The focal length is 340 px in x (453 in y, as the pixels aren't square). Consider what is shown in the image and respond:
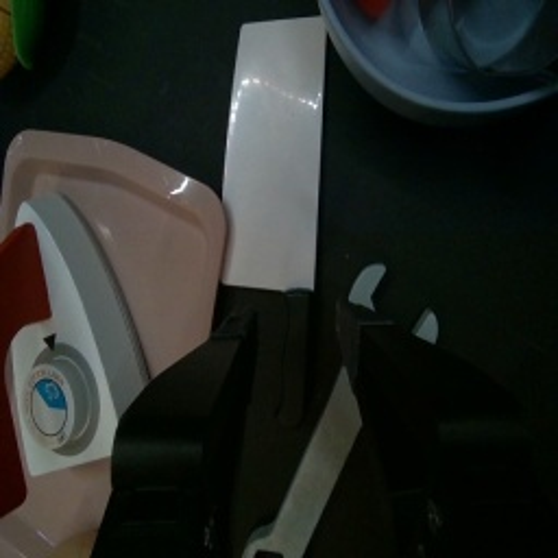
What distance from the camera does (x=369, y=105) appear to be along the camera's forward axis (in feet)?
0.56
